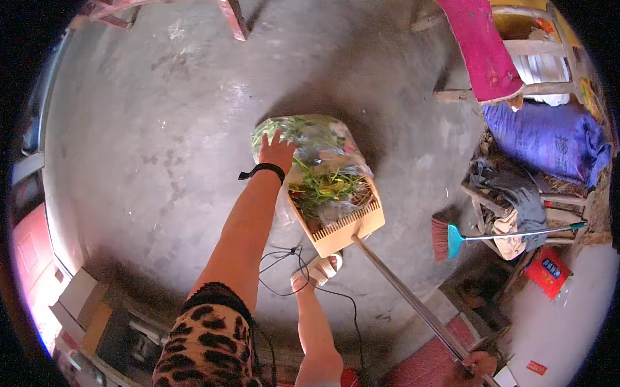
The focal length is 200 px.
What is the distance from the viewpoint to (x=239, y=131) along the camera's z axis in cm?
65.4

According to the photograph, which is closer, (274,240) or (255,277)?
(255,277)

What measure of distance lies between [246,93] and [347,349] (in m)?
1.586

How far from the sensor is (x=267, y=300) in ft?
3.189

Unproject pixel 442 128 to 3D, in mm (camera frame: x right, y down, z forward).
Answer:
(555, -284, 687)

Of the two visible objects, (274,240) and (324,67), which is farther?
(274,240)

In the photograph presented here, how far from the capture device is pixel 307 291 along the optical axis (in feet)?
2.343

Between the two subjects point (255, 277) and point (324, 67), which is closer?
point (255, 277)

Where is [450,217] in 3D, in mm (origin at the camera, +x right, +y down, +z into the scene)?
(724, 116, 855)

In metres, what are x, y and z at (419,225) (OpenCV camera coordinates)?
(0.528, 0.151, 0.860)

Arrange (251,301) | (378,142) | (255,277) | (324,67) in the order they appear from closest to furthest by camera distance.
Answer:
(251,301), (255,277), (324,67), (378,142)

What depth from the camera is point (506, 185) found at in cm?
57.3

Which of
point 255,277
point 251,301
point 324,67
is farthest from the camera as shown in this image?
point 324,67

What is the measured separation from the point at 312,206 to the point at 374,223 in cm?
20.9

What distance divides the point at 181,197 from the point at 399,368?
1.913 m

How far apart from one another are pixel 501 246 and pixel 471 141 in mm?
536

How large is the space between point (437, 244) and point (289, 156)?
0.888 m

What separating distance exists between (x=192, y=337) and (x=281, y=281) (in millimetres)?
800

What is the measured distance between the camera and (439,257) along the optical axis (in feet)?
2.935

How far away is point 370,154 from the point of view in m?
0.747

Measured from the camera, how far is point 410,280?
36.24 inches

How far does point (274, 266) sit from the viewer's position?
87.7cm

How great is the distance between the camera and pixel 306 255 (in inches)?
31.23
